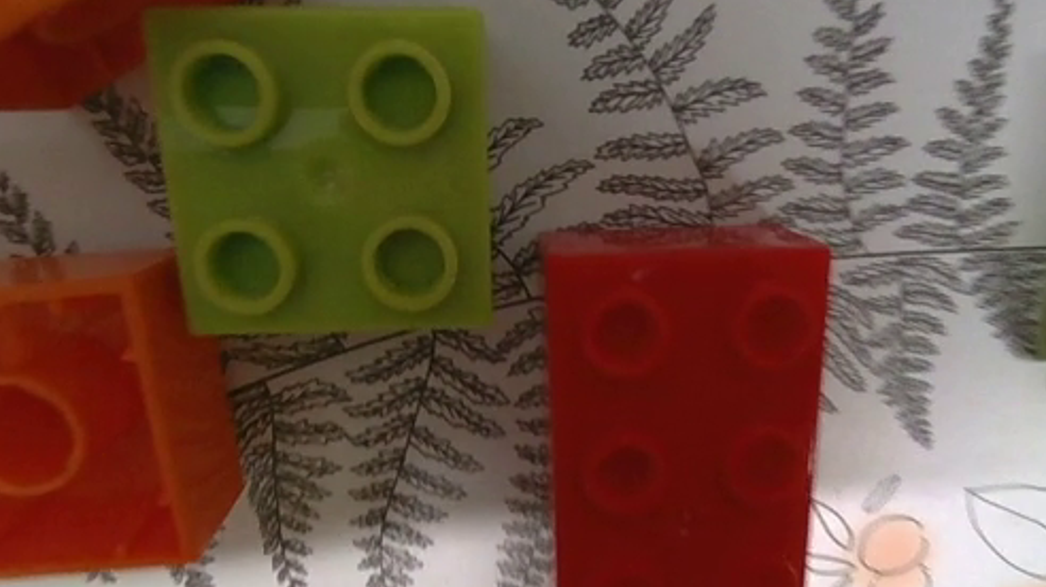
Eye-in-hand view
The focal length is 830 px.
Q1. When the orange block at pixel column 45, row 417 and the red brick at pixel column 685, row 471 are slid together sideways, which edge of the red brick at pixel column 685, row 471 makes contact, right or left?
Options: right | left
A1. left

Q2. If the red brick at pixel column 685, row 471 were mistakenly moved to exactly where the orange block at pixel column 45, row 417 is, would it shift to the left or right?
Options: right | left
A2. left

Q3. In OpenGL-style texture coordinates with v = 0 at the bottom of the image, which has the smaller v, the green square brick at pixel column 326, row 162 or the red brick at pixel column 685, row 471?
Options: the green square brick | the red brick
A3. the red brick

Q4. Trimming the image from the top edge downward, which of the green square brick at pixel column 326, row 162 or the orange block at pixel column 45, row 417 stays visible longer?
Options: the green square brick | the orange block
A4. the orange block

